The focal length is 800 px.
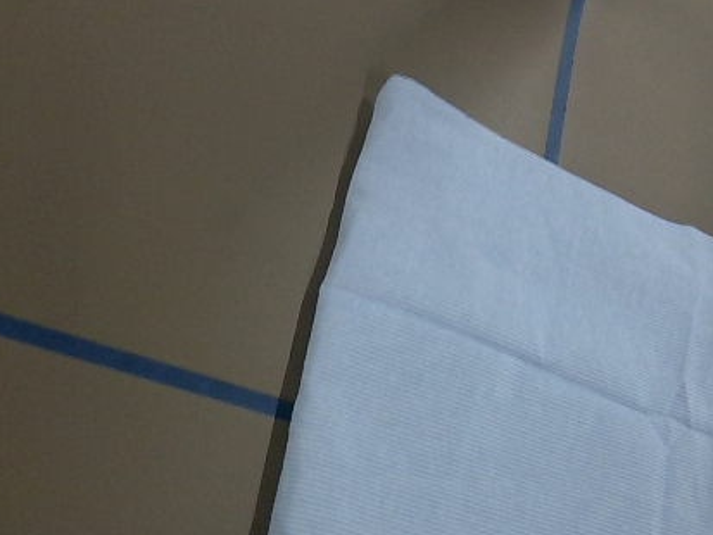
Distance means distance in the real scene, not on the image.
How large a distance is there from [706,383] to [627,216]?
11.2 cm

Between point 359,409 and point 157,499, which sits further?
point 359,409

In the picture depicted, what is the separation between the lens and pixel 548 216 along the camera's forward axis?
477 mm

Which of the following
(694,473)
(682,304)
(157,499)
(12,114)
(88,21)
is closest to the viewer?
(157,499)

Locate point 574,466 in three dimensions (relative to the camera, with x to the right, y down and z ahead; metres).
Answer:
(0.119, 0.109, 0.431)

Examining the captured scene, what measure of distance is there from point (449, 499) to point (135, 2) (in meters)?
0.301

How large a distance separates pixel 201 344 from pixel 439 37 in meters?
0.242

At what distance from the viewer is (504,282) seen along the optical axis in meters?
0.452

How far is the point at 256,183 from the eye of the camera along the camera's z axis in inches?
16.41

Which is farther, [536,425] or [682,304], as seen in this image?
[682,304]

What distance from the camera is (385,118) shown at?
456 mm

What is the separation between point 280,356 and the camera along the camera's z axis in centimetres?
39.3

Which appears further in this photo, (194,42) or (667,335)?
(667,335)

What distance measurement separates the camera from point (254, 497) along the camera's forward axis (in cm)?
36.6

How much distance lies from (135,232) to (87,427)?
0.095 m

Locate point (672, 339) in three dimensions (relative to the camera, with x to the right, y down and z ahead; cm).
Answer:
(19.1, 4.3, 48.2)

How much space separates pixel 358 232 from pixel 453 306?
0.215 ft

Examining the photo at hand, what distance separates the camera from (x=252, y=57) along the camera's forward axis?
439 millimetres

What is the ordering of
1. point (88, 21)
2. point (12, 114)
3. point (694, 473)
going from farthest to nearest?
point (694, 473) → point (88, 21) → point (12, 114)

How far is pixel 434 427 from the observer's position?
40.7 centimetres

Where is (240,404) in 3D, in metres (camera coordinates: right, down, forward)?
(-0.055, 0.065, 0.377)

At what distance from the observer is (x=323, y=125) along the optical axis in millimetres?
443

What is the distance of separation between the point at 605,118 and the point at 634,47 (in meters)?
0.066
